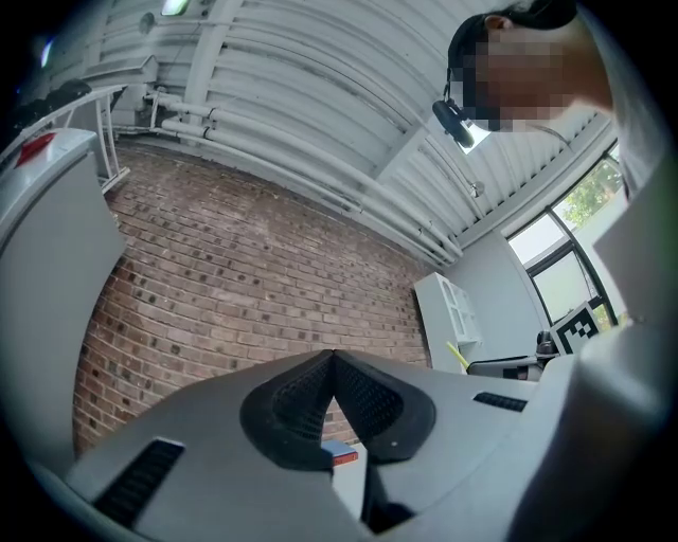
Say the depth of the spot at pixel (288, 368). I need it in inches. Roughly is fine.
3 inches
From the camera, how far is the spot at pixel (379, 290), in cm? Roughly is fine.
131 centimeters
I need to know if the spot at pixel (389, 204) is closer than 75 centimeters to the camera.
no
